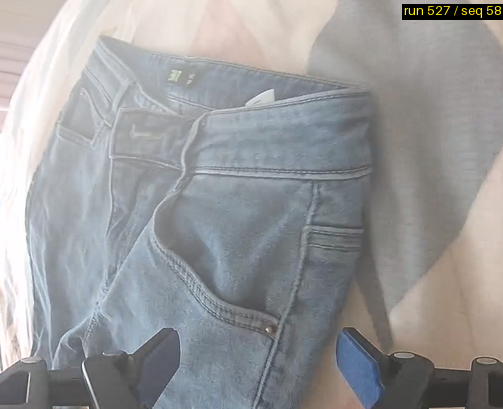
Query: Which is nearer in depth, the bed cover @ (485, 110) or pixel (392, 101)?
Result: the bed cover @ (485, 110)
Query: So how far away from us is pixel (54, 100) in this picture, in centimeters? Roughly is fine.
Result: ~46 cm
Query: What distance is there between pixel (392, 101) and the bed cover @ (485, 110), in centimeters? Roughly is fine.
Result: ~4 cm
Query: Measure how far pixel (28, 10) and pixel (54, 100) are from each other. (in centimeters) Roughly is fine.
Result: ~171 cm
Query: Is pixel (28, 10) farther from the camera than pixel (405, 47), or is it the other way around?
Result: pixel (28, 10)
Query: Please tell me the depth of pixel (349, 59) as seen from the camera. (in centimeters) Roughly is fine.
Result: ~16 cm
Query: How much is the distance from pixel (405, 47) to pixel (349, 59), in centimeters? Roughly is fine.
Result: ~3 cm
